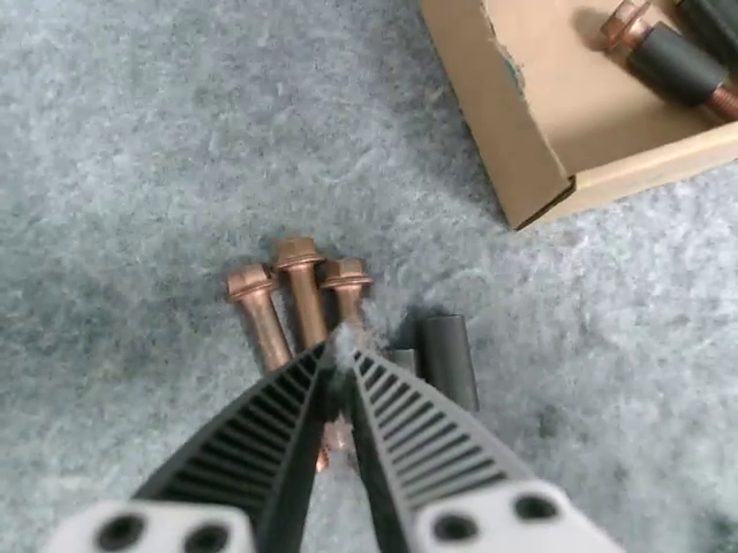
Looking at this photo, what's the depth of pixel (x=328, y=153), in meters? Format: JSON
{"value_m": 0.205}
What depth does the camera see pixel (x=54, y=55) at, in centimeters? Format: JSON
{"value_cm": 20.6}
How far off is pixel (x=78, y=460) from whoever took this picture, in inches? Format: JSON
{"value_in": 7.0}
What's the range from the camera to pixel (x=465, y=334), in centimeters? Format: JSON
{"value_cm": 18.1}
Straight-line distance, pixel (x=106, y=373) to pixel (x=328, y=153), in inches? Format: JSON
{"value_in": 4.5}
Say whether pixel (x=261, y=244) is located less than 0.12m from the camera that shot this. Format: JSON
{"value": false}
